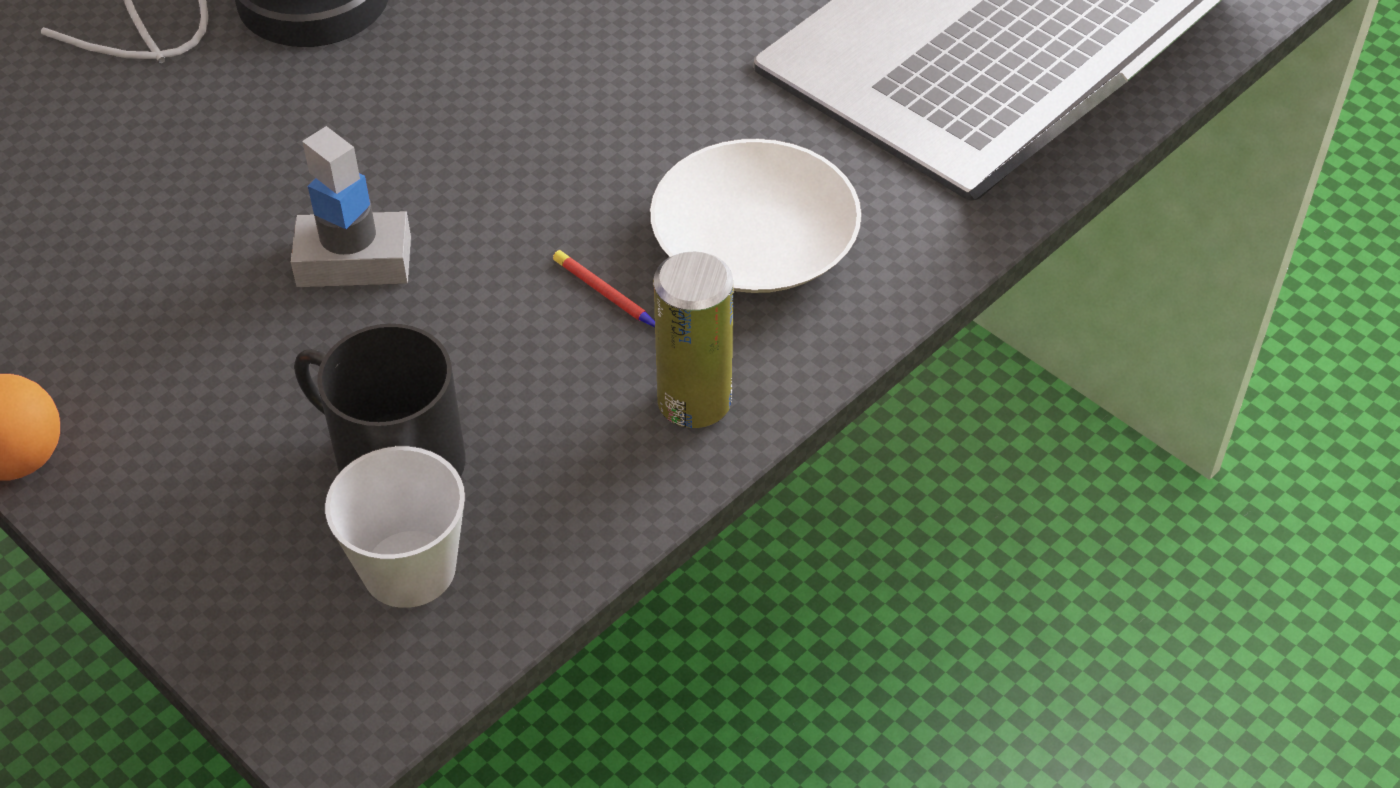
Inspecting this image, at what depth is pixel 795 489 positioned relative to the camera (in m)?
2.258

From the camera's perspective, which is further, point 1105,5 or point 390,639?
point 1105,5

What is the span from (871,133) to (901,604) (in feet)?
2.473

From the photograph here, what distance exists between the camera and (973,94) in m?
1.578

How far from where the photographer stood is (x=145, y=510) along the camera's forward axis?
1.332 meters

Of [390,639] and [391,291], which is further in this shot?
[391,291]

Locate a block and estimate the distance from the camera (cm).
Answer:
(331, 160), 137.6 cm

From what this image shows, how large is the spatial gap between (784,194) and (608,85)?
19.7 cm

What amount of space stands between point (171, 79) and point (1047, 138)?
724 millimetres

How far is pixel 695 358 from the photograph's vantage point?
1311 mm

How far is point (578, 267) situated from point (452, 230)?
0.111 metres

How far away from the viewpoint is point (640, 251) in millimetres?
1486

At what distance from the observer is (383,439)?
1.266 meters

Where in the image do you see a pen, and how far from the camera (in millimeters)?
(603, 288), 1450 millimeters

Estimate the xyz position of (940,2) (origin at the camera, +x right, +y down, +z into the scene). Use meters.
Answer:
(0.205, -0.334, 1.653)

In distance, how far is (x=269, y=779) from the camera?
1201mm

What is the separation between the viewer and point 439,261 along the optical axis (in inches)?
58.25

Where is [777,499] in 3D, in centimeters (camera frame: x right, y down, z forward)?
(9.0, 12.2, 224.9)
